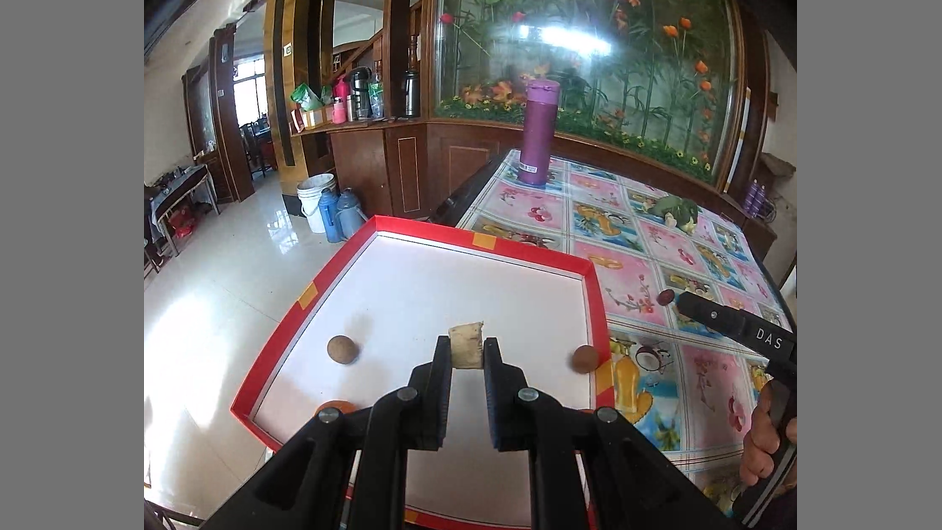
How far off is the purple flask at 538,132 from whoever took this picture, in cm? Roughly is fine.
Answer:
44
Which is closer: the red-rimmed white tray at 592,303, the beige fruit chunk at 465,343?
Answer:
beige fruit chunk
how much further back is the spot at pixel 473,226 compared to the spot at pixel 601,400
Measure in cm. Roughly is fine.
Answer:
19
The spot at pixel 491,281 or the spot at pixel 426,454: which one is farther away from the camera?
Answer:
spot at pixel 491,281
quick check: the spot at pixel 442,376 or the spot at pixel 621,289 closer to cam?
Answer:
spot at pixel 442,376
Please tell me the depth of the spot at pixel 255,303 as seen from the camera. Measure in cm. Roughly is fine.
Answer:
113
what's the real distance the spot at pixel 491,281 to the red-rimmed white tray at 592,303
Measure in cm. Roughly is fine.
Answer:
11
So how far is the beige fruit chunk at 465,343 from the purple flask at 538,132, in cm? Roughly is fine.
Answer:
46
